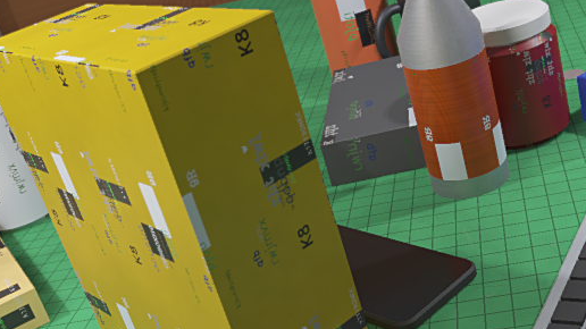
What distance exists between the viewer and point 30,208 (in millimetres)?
776

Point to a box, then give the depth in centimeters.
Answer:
(370, 124), 68.0 centimeters

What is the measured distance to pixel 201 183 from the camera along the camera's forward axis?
12.94 inches

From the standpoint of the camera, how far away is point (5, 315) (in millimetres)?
599

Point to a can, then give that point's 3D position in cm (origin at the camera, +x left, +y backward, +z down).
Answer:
(351, 15), at (-5.6, -83.5, -14.4)

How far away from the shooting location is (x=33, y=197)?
776mm

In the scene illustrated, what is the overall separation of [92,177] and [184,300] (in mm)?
69

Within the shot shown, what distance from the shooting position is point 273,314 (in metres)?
0.359

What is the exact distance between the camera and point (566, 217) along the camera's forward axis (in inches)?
21.43

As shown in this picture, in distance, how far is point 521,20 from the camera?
24.04 inches

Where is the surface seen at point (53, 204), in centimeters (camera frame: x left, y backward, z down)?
(12.1, -45.4, 2.0)

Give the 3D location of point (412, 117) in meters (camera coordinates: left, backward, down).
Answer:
(-0.093, -0.668, -0.037)

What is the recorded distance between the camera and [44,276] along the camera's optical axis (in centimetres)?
68.5
